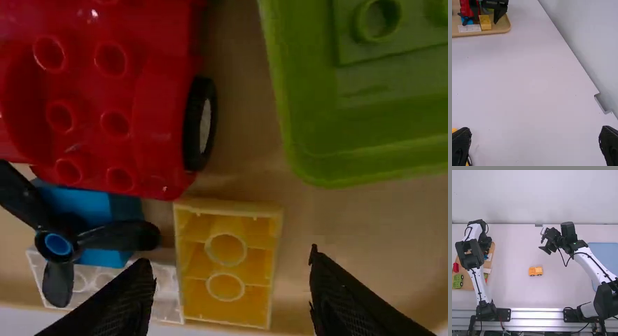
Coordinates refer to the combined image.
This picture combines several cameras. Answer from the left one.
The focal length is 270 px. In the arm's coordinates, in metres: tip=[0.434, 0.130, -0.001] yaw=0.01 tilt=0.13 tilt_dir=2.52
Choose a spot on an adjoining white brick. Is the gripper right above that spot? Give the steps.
Adjoining white brick: at (162, 291)
Spot straight below the gripper: (231, 270)
Offset right in the picture ≈ -0.030 m
Offset up in the picture ≈ -0.021 m
Picture right, in the arm's axes = (cos(yaw), sin(yaw)) = (cos(0.01), sin(0.01)) = (1.000, 0.010)
Picture up, in the arm's axes = (-sin(yaw), cos(yaw)) = (-0.010, 1.000)
Move = offset right · picture right + offset up · picture up = -0.030 · (1.000, 0.010) + (-0.021) · (-0.010, 1.000) = (-0.030, -0.021) m
Goal = tip + move = (0.434, 0.130) + (-0.030, -0.021) = (0.404, 0.109) m
Length of the move = √((-0.030)² + (-0.021)²) = 0.037 m
Lined up (within 0.02 m)? 0.037 ≥ 0.02, so no
